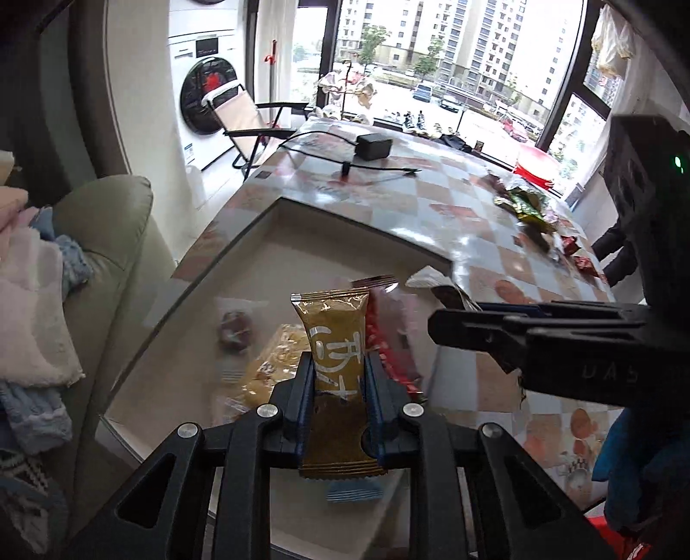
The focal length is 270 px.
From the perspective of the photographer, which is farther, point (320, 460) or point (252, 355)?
point (252, 355)

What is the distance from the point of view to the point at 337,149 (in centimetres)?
45.5

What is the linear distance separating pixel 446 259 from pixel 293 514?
266mm

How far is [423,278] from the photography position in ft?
0.53

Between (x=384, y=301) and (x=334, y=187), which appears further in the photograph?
(x=334, y=187)

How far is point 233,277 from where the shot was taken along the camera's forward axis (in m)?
0.24

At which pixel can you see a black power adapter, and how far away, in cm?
(374, 145), 42.1 cm

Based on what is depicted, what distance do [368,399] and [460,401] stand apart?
0.15m

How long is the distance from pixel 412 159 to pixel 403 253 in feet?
1.05

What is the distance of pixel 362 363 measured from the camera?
109 millimetres

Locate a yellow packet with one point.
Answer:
(276, 362)

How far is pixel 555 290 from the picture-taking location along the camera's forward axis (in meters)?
0.31

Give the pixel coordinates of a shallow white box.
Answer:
[345, 224]

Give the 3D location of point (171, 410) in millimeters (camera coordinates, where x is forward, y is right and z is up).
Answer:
(163, -130, -91)

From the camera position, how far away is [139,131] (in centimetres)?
53.3

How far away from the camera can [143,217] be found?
448 mm

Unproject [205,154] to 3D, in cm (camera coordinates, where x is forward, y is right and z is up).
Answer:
(123.4, -76.9, 80.7)

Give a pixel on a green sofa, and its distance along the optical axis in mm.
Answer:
[116,241], 387 mm

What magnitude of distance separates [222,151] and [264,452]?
1.78 metres

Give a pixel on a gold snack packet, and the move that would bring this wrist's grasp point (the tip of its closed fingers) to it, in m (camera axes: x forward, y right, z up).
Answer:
[337,357], offset (-0.021, 0.000, 0.008)

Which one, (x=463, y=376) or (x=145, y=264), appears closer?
(x=463, y=376)

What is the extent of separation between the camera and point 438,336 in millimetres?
132
